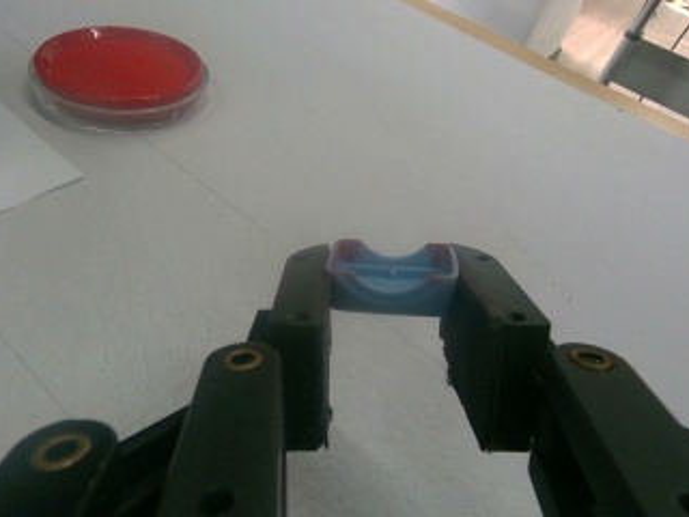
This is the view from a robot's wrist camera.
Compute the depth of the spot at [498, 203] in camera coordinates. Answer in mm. The depth is 237 mm.
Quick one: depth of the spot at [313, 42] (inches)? Roughly 12.7 in.
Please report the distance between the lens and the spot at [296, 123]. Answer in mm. That's 248 mm.
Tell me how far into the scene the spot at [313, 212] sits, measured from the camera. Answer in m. It's roughly 0.204 m from the lens.
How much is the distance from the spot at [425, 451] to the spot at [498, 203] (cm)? 14.0 cm
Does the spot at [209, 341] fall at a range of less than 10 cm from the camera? No.
